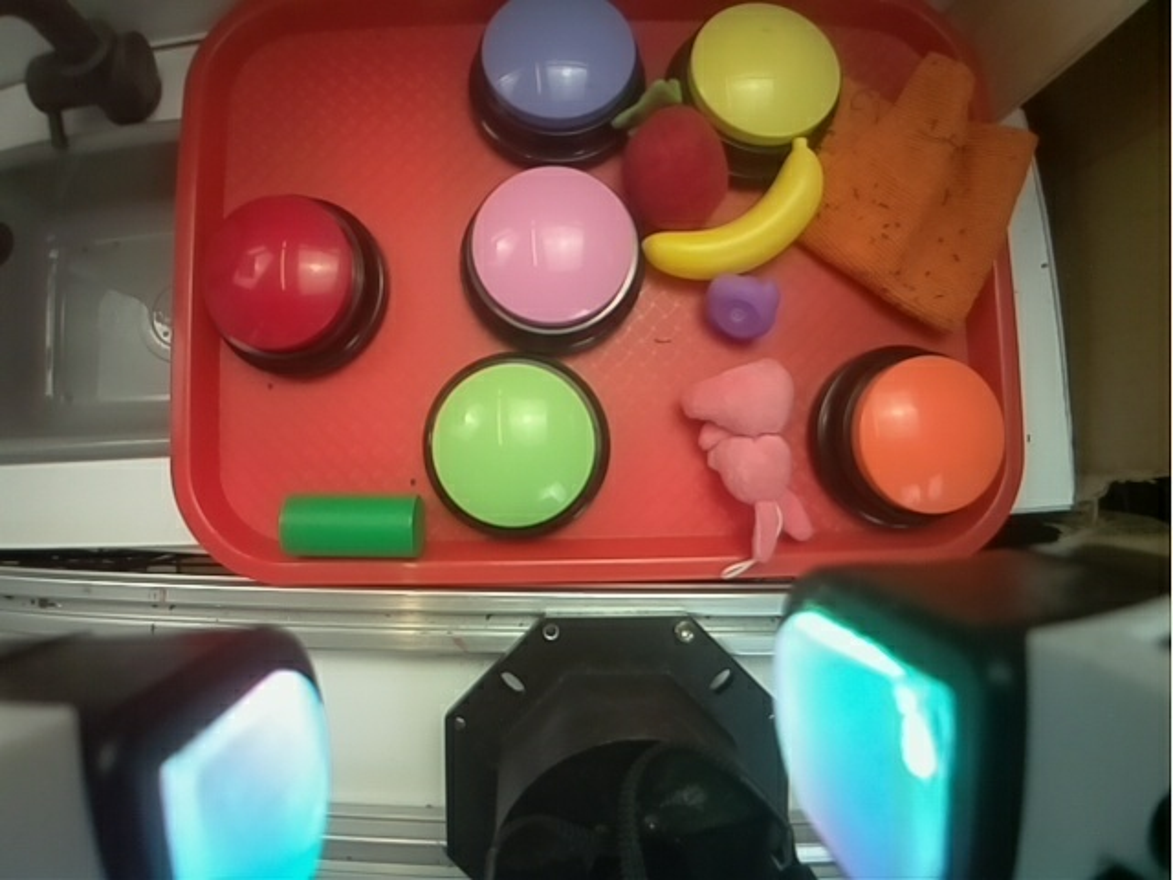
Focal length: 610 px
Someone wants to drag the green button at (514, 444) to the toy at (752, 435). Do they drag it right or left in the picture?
Right.
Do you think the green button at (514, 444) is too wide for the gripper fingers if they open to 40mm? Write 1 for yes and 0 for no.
1
